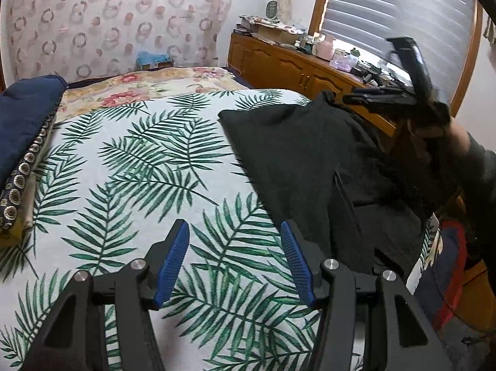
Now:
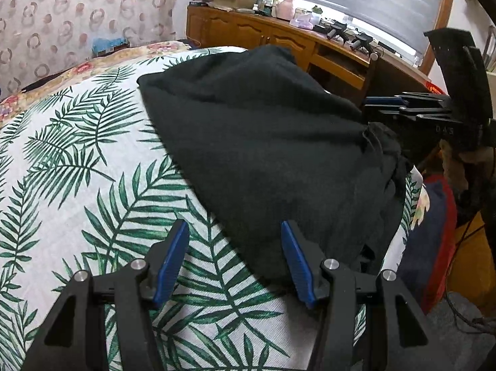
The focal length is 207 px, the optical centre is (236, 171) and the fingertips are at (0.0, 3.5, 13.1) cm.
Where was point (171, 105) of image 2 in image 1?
[257, 146]
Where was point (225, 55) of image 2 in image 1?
[294, 106]
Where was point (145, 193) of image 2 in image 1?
[248, 218]
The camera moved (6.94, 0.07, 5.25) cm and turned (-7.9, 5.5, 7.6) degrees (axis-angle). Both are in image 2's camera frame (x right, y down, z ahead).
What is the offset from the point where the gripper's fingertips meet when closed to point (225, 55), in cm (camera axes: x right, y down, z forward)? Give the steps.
Same point in image 1: (294, 106)
Lens distortion: too large to triangulate
Depth by eye ≈ 27.1 cm
Right of the camera ≈ -1.7 cm
Down from the camera ≈ -17.2 cm
From the fingertips = (right, down, depth) - fingertips = (-1.7, -17.2, 27.1) - (0.0, 3.5, 13.1) = (-1.7, -20.7, 14.0) cm
Between the fingers? no
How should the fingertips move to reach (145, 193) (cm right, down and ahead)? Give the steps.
Same point in image 1: (248, 218)
Lens distortion: too large to triangulate
Depth by eye ≈ 15.5 cm
Right of the camera ≈ -7.3 cm
Down from the camera ≈ 1.7 cm
From the fingertips = (right, down, depth) - fingertips = (-7.3, 1.7, 15.5) - (0.0, 3.5, 13.1) = (-7.3, -1.8, 2.4) cm
Between the fingers? no
